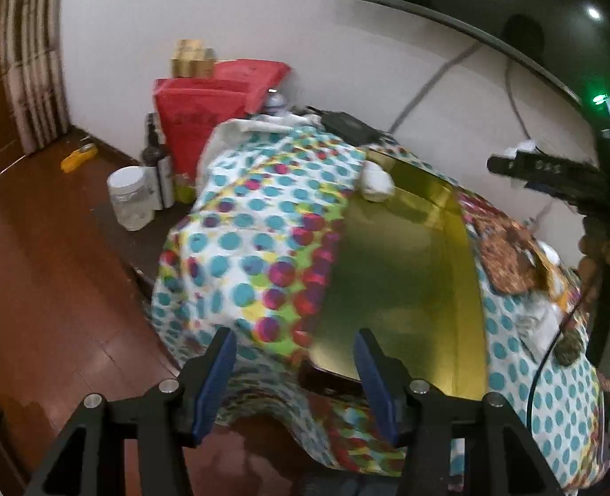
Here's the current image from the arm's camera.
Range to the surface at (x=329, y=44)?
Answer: 492 mm
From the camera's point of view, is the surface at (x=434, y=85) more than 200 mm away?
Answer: yep
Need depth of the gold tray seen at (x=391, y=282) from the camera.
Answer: 287 mm
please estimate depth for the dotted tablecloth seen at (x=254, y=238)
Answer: 295 mm
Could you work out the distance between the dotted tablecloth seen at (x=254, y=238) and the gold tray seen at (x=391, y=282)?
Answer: 159 mm
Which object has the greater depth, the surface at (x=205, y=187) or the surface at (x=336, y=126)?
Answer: the surface at (x=336, y=126)
